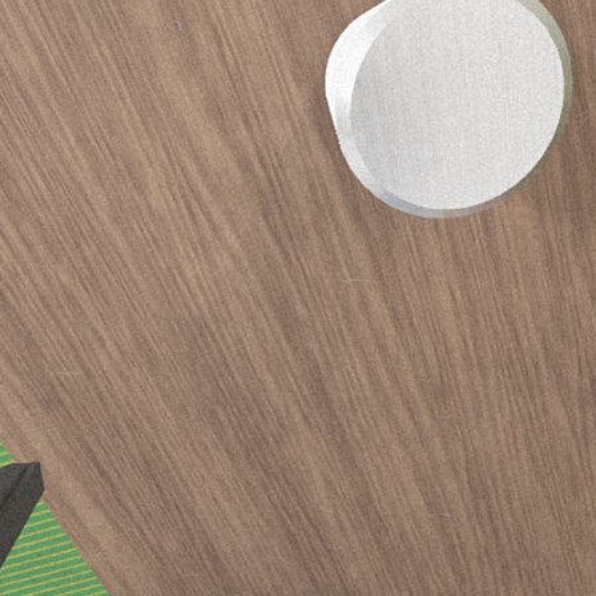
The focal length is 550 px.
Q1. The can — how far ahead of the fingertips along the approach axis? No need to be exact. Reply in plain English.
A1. The axial distance from the jaws to the can is 10 cm.

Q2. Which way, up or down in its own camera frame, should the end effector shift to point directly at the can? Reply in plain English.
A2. In the camera picture, the vertical way to aim at the can is up.

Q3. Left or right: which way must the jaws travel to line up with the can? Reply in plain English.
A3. With respect to the fingers, the can is located on the right.

